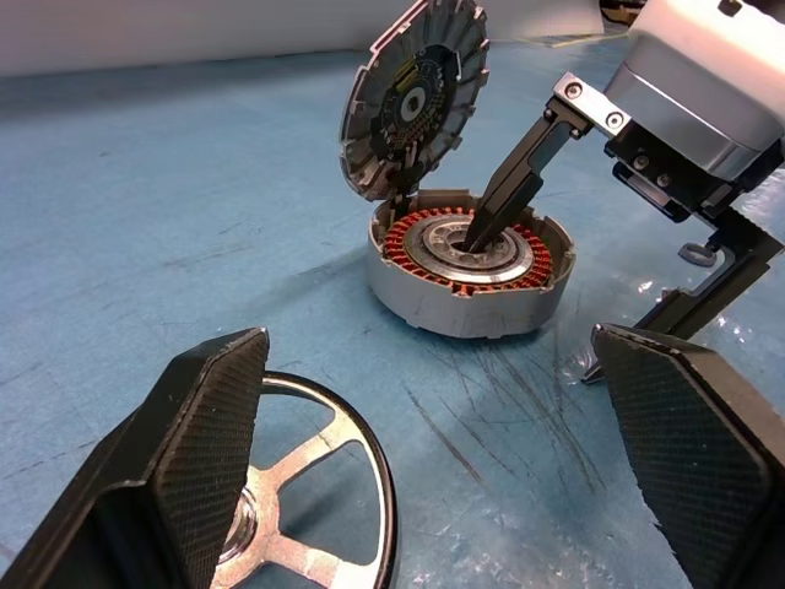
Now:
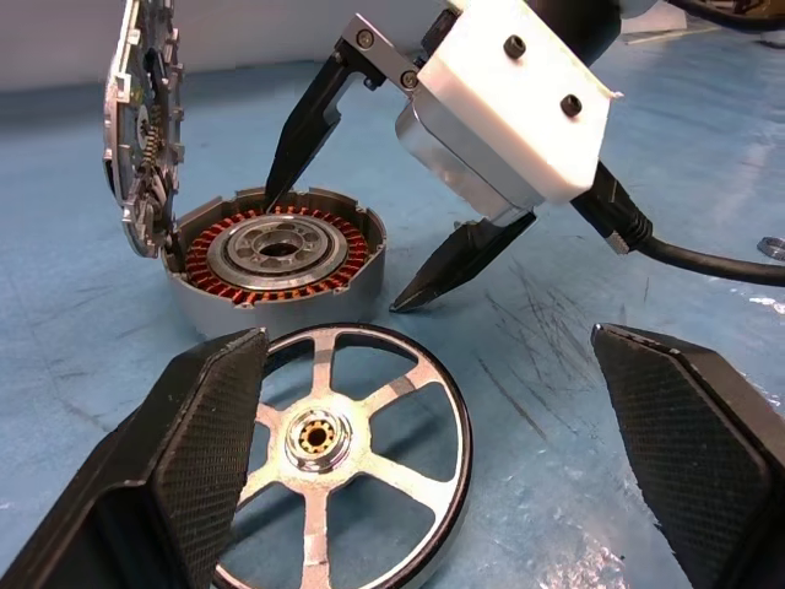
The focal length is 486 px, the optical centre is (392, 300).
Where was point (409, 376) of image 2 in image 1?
[323, 434]
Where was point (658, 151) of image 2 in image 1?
[583, 155]
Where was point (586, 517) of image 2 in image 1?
[525, 570]
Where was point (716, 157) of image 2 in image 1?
hidden
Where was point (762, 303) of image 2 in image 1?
hidden
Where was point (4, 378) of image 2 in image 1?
out of view
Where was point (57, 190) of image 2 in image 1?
out of view
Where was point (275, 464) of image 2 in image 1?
hidden
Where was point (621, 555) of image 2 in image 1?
out of view
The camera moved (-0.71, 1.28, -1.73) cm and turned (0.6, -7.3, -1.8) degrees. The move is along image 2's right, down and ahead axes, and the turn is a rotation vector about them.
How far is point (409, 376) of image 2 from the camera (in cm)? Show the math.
In image 1: (323, 434)
Lens distortion: small
Without the rotation = (323, 434) rotated by (-0.6, 7.3, 1.8) degrees = (381, 437)
Parallax in y = 437 - 376 = 61 px
Pixels from centre = 437 - 300 = 137 px
Depth = (focal length × move down - pixels from centre × move ahead) / parallax = (486 × 1.28 - 137 × (-1.73)) / 61 = (622.08 - (-237.01)) / 61 = 859.09 / 61 = 14.1 cm
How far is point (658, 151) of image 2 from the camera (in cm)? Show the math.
In image 1: (583, 155)
Lens distortion: small
Without the rotation = (583, 155) rotated by (-0.6, 7.3, 1.8) degrees = (663, 159)
Parallax in y = 159 - 151 = 8 px, too small to triangulate
Depth ≈ 40.3 cm
